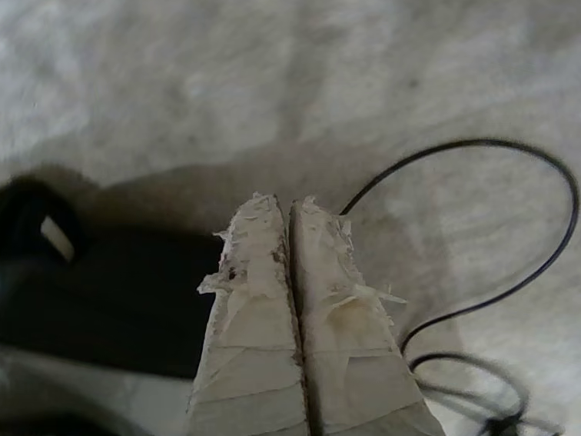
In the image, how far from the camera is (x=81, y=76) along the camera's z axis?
447 millimetres

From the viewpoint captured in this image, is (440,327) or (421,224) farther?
(440,327)

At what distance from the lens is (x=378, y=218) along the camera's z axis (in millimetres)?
539

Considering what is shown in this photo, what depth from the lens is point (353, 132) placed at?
473 millimetres

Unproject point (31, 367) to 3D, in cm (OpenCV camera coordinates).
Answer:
(-17.4, 10.0, 31.3)

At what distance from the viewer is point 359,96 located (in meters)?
0.45

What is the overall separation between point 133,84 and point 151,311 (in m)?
0.21

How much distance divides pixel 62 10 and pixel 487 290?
52.9 centimetres

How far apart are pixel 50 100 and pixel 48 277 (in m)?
0.20

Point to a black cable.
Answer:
(575, 201)

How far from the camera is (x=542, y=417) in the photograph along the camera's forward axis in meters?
0.77

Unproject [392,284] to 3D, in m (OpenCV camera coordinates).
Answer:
(0.119, 0.080, 0.604)

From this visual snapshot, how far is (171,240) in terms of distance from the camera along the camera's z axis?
52.2cm

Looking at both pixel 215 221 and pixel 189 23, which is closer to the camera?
pixel 189 23

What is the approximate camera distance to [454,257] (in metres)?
0.57

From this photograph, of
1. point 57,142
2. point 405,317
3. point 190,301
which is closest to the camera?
point 190,301

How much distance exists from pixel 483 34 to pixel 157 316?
33.5 centimetres

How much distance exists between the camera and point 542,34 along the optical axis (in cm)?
41.0
